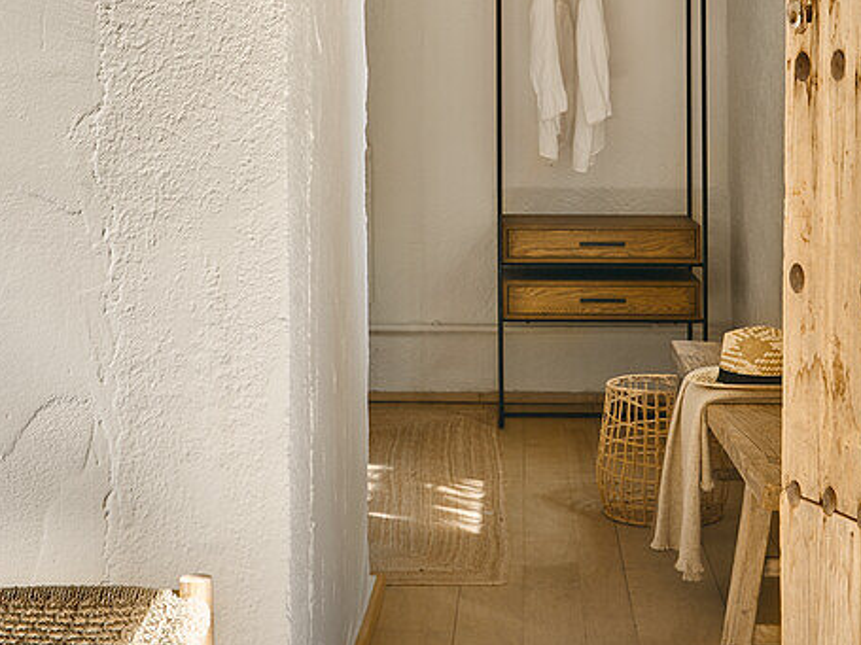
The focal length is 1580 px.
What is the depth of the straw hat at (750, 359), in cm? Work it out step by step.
Opposite edges: (719, 355), (783, 355)
Real size ≈ 14.2 cm
Size in pixels = 783 - 719 = 64 px
Depth = focal length × real size / size in pixels = 1580 × 14.2 / 64 = 350.6 cm
